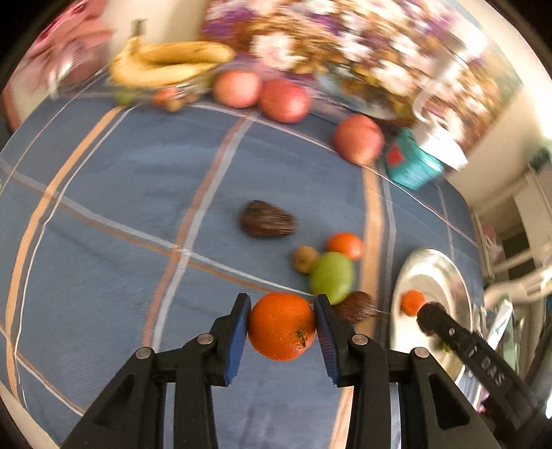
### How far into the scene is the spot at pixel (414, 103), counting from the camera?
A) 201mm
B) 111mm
A

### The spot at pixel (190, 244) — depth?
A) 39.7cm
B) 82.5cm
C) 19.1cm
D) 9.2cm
C

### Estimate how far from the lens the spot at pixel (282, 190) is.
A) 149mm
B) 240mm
B

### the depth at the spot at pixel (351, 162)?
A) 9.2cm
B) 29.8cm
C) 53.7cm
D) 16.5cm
B

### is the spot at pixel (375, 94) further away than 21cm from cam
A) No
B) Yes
B

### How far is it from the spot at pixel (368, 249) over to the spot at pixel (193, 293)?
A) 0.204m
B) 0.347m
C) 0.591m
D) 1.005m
A

